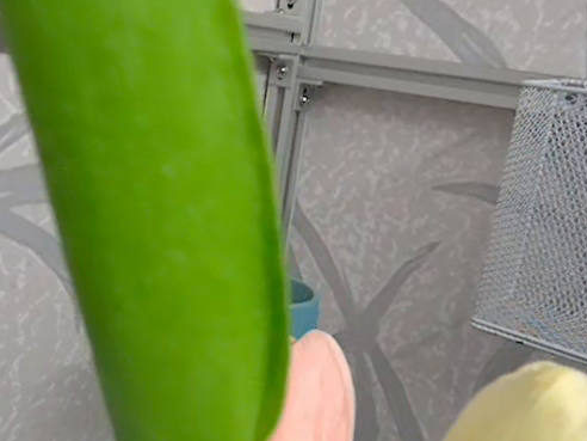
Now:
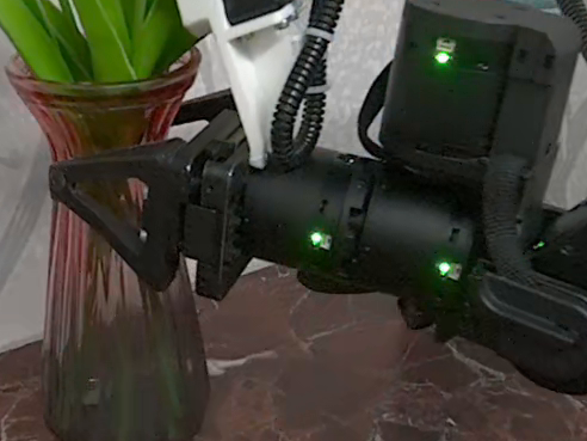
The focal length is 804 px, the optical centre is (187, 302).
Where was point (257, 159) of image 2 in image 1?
moved
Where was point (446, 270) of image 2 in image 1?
moved
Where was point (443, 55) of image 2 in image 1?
moved
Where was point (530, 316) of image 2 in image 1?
moved
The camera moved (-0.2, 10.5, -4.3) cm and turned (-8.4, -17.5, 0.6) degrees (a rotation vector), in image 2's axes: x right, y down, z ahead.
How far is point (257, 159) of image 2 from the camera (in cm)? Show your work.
Match in image 1: it moved, so can't triangulate
Depth by eye ≈ 36.7 cm
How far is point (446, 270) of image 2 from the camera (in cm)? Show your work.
Match in image 1: it moved, so can't triangulate
Depth by eye ≈ 34.3 cm
